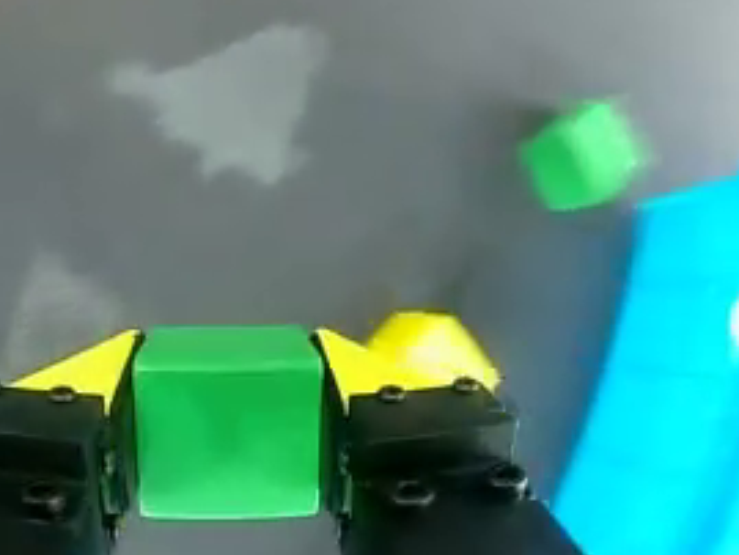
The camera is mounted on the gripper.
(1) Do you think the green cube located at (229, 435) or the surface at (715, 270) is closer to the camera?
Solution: The green cube located at (229, 435)
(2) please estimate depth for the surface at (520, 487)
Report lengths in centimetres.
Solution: 7.8 centimetres
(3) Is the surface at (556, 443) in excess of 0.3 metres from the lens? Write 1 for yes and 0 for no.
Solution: 0
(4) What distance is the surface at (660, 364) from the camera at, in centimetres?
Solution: 20.2 centimetres
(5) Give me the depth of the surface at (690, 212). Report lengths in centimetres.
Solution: 20.9 centimetres
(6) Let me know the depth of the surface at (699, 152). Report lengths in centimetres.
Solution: 24.8 centimetres
